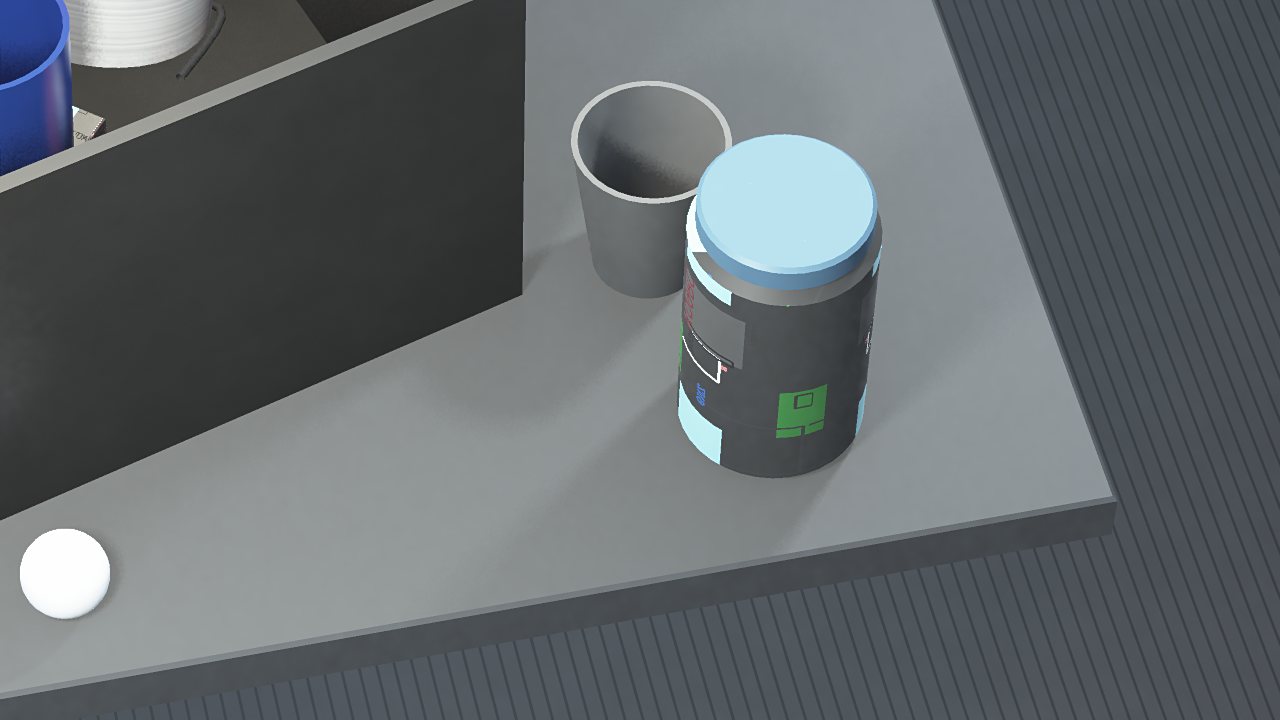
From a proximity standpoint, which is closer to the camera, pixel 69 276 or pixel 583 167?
pixel 69 276

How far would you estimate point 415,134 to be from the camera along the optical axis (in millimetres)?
2070

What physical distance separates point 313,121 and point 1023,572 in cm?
120.4

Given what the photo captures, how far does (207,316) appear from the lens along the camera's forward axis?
2086 millimetres

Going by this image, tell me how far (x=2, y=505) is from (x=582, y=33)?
0.397 metres

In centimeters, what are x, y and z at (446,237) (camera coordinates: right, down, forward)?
(-8.8, -5.6, 213.8)

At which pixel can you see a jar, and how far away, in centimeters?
(778,306), 203.6 centimeters

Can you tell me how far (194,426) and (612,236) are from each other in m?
0.212

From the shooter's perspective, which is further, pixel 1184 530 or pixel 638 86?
pixel 1184 530

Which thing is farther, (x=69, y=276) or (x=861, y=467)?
(x=861, y=467)

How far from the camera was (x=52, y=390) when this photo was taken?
6.777 ft

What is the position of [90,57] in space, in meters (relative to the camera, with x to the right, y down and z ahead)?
(-0.251, -0.138, 2.139)

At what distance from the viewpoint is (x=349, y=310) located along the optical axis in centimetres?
214.0

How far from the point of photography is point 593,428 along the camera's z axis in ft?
7.076

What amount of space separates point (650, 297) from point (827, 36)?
0.189 metres

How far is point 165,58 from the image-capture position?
2156mm

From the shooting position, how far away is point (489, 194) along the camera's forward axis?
6.994 ft

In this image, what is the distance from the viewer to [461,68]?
6.734 ft
